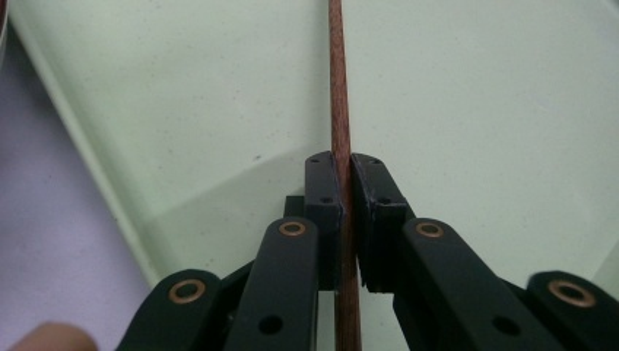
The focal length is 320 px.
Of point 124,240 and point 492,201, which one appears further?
point 492,201

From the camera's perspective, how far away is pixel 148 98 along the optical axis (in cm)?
10.7

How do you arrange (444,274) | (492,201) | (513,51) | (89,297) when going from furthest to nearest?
(513,51)
(492,201)
(89,297)
(444,274)

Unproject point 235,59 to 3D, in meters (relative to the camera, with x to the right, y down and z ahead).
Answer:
(-0.029, -0.046, 0.124)

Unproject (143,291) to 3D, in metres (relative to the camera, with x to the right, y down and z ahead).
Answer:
(-0.048, 0.033, 0.090)

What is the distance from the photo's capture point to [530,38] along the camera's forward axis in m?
0.200

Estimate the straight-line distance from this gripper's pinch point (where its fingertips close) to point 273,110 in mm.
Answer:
41

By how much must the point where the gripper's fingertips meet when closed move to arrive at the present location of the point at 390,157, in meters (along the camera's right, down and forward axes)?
(0.024, -0.015, 0.018)

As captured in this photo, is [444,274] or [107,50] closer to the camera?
[444,274]

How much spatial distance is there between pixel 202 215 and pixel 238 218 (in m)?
0.011

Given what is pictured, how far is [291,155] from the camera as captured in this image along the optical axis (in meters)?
0.117

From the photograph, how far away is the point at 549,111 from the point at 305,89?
0.147 meters

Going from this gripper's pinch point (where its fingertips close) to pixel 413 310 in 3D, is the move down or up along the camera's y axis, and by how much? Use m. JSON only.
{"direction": "down", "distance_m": 0.020}

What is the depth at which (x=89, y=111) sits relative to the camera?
0.100 m

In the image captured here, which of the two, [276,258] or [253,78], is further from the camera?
[253,78]

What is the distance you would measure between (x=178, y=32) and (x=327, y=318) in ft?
0.379

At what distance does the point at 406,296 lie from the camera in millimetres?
68

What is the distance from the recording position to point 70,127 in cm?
9.0

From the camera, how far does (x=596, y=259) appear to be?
15.2 centimetres

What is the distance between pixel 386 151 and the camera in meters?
0.132

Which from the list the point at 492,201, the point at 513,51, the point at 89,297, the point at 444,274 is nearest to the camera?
the point at 444,274

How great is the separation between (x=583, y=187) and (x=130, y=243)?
0.211 meters

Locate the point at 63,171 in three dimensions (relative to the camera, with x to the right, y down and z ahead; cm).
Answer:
(-7.3, -0.1, 9.3)

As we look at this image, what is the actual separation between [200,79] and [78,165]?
0.049m

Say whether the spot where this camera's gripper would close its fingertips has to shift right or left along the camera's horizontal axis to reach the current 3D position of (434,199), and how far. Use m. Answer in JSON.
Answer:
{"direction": "right", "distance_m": 0.043}

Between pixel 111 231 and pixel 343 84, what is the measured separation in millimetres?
95

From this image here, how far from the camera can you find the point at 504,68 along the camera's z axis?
180 millimetres
